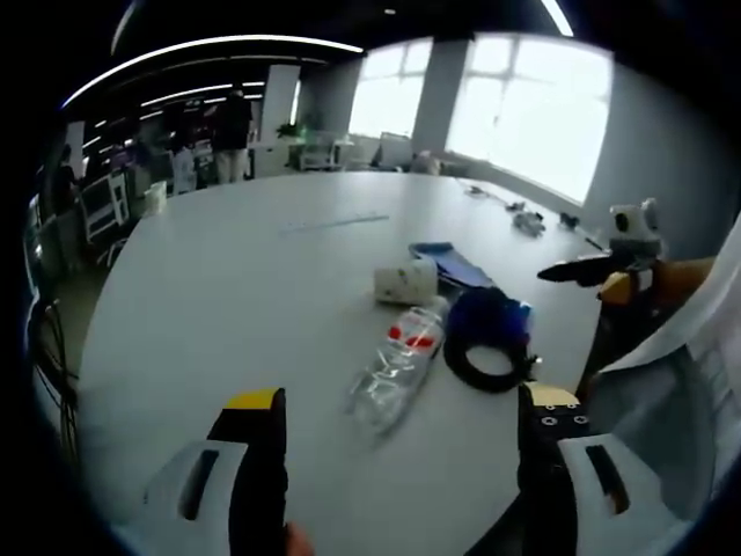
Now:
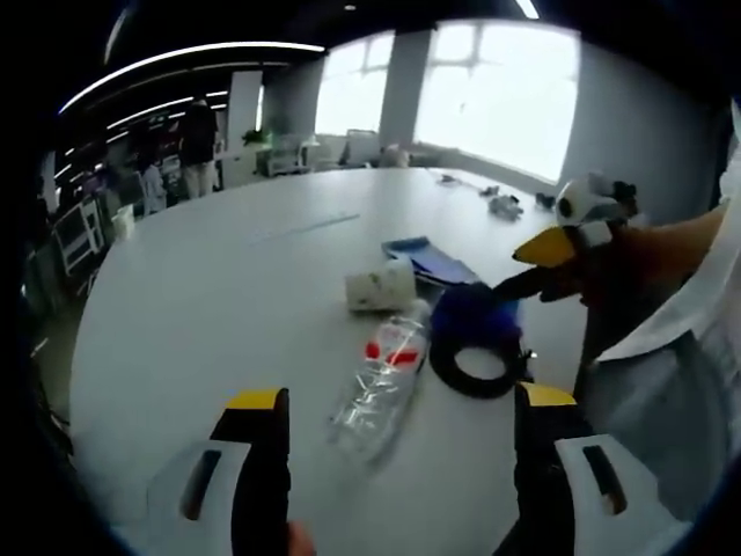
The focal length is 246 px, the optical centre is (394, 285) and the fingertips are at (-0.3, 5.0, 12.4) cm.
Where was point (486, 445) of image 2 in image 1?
[488, 434]
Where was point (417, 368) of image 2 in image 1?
[432, 355]
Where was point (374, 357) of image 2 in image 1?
[396, 338]
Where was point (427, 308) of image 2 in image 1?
[446, 305]
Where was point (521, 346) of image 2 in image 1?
[528, 351]
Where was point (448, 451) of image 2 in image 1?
[453, 434]
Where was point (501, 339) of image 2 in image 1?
[511, 342]
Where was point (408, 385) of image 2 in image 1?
[423, 367]
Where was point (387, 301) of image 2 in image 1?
[410, 296]
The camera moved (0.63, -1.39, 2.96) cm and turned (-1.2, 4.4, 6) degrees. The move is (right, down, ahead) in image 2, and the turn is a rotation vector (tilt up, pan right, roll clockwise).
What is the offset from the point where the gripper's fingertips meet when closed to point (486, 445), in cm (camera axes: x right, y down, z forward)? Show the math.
Same point in image 1: (488, 434)
Lens distortion: too large to triangulate
Depth by eye: about 18.4 cm
Right of the camera: about 8.7 cm
Down from the camera: about 15.1 cm
Offset = (right, down, depth) - fingertips = (8.7, 15.1, 18.4) - (-0.3, 5.0, 12.4) = (9.0, 10.1, 6.0) cm
If I closed now, would that point be between the fingertips? no
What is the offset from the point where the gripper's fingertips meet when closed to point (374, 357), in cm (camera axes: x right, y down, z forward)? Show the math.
Same point in image 1: (396, 338)
Lens distortion: small
Corrected for the turn = (396, 338) rotated by (1.2, -4.4, -6) degrees = (382, 333)
Disparity in y = 333 - 357 = -24 px
Pixels from centre = 333 - 285 = 48 px
Depth = (focal length * move down - pixels from centre * move ahead) / disparity = (246 * (-1.39) - 48 * 2.96) / (-24) = (-341.94 - 142.08) / (-24) = -484.02 / (-24) = 20.2 cm
Right of the camera: about -1.7 cm
Down from the camera: about 6.1 cm
Offset = (right, down, depth) - fingertips = (-1.7, 6.1, 20.2) - (-0.3, 5.0, 12.4) = (-1.4, 1.1, 7.8) cm
If I closed now, would that point be between the fingertips? no
